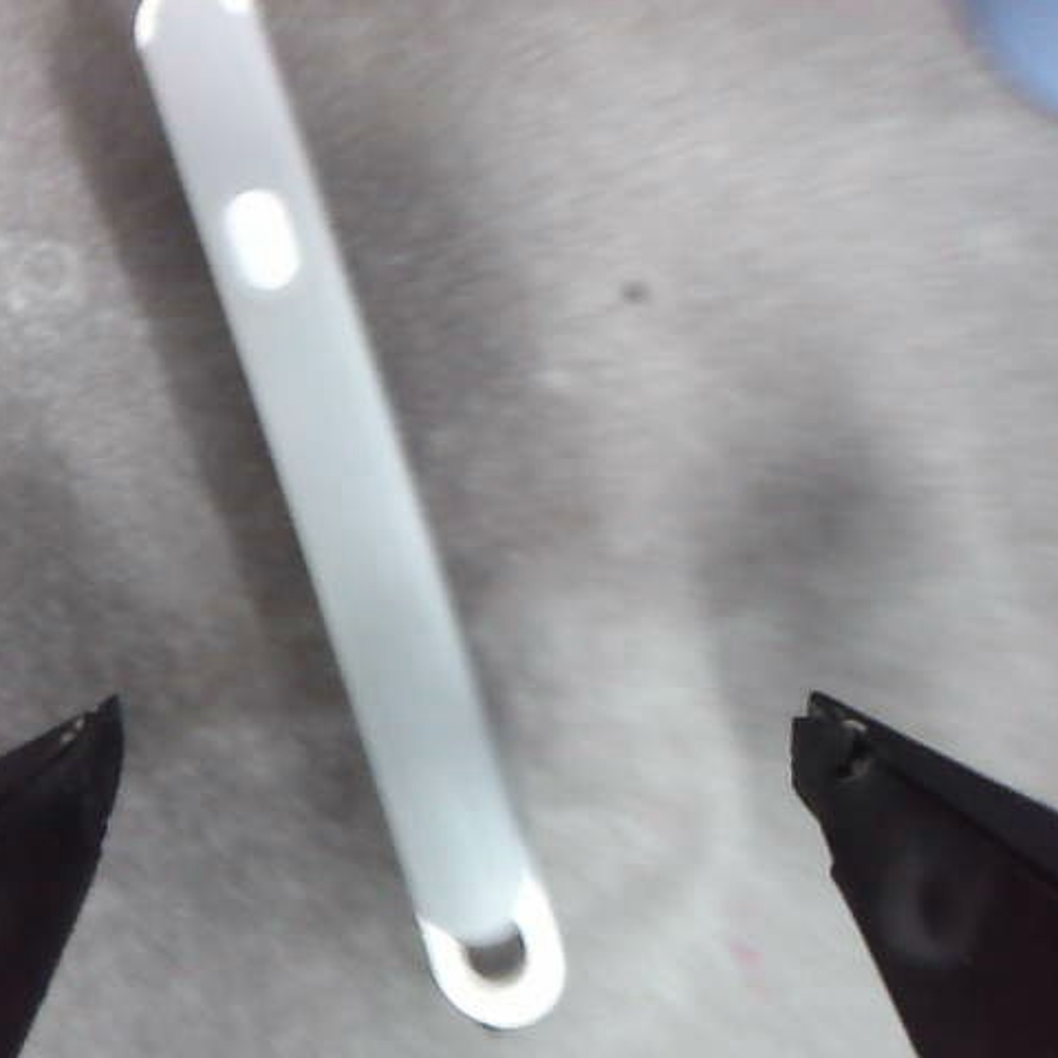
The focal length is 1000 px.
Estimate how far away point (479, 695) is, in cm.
16.5
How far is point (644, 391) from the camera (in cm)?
17.4
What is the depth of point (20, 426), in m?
0.17
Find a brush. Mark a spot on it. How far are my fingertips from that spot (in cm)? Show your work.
Where the fingertips would meet: at (463, 732), depth ≈ 13.3 cm
Brush: at (338, 532), depth ≈ 15.5 cm
Forward = object depth - fingertip depth = 15.5 - 13.3 = 2.2 cm
Right of the fingertips ≈ -1.9 cm
Down from the fingertips ≈ -2.7 cm
Straight-line distance = √(forward² + right² + down²) = √(2.2² + (-1.9)² + (-2.7)²) = 4.0 cm
